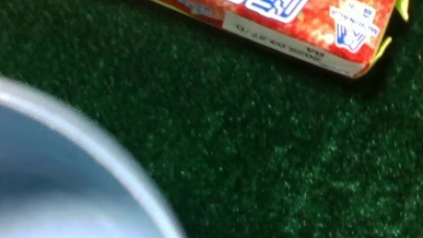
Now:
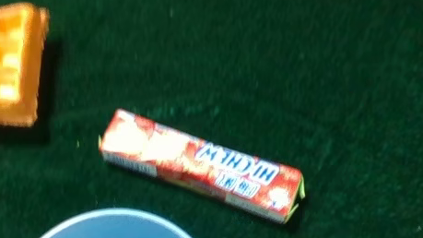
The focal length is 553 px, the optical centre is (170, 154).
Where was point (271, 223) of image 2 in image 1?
[325, 79]
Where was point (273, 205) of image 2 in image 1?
[338, 42]
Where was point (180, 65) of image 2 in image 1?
out of view
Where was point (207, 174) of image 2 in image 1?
out of view
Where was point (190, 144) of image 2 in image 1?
out of view
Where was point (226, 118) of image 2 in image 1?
out of view
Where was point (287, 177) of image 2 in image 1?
out of view
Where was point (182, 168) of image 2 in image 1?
out of view
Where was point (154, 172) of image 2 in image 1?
out of view
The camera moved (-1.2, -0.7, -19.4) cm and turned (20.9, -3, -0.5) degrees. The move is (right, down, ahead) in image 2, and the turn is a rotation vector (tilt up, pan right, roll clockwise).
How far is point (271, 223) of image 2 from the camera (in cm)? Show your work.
Same point in image 1: (325, 79)
Lens distortion: small
With the camera's turn undone = (325, 79) rotated by (-20.9, 3, 0.5) degrees = (360, 286)
Shift in x = 360 - 271 = 89 px
Pixels from centre = 360 - 170 = 190 px
Depth = (focal length · move right - pixels from centre · move ahead) / shift = (553 · (-1.2) - 190 · (-19.4)) / 89 = (-663.6 - (-3686)) / 89 = 3022.4 / 89 = 34.0 cm
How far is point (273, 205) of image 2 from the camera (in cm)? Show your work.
Same point in image 1: (338, 42)
Lens distortion: small
With the camera's turn undone = (338, 42) rotated by (-20.9, 3, 0.5) degrees = (369, 248)
Shift in x = 369 - 273 = 96 px
Pixels from centre = 369 - 170 = 199 px
Depth = (focal length · move right - pixels from centre · move ahead) / shift = (553 · (-1.2) - 199 · (-19.4)) / 96 = (-663.6 - (-3860.6)) / 96 = 3197 / 96 = 33.3 cm
